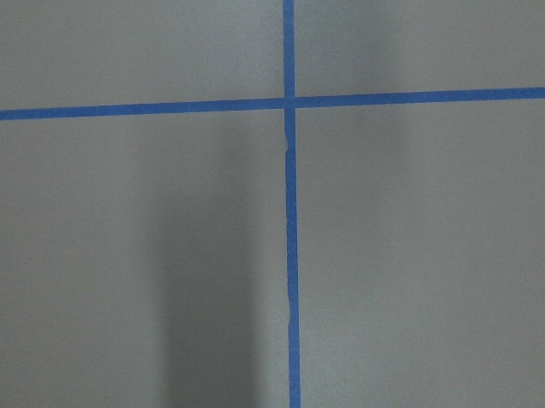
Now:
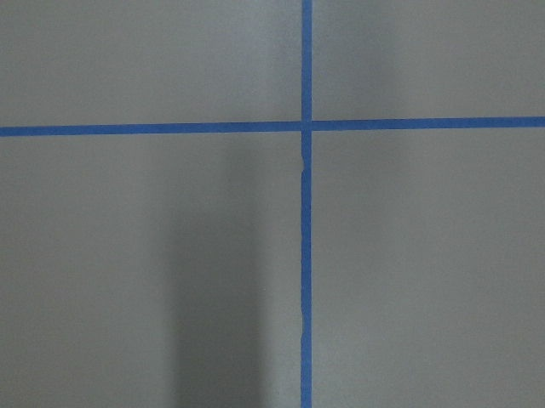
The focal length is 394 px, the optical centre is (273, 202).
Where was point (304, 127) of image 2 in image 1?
[287, 104]
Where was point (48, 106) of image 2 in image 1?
[17, 89]
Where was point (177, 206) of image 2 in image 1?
[155, 191]
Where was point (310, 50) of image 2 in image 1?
[292, 21]
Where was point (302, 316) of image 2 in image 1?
[289, 303]
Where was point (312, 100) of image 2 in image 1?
[295, 75]
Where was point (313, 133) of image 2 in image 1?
[297, 110]
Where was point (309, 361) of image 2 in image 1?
[297, 350]
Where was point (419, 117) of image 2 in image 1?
[409, 91]
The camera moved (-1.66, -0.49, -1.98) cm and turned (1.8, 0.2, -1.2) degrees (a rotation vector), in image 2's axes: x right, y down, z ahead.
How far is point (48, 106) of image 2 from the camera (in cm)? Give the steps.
In image 1: (17, 89)
Lens distortion: small
Corrected for the turn = (17, 89) rotated by (-1.8, -0.2, 1.2) degrees = (20, 97)
Shift in x = 20 − 48 = -28 px
Pixels from centre = 20 − 273 = -253 px
Depth = (focal length × move right − pixels from centre × move ahead) / shift = (394 × (-1.66) − (-253) × (-1.98)) / (-28) = (-654.04 − 500.94) / (-28) = -1154.98 / (-28) = 41.2 cm
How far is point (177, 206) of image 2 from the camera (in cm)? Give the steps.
In image 1: (155, 191)
Lens distortion: small
Corrected for the turn = (155, 191) rotated by (-1.8, -0.2, 1.2) degrees = (154, 201)
Shift in x = 154 − 177 = -23 px
Pixels from centre = 154 − 273 = -119 px
Depth = (focal length × move right − pixels from centre × move ahead) / shift = (394 × (-1.66) − (-119) × (-1.98)) / (-23) = (-654.04 − 235.62) / (-23) = -889.66 / (-23) = 38.7 cm
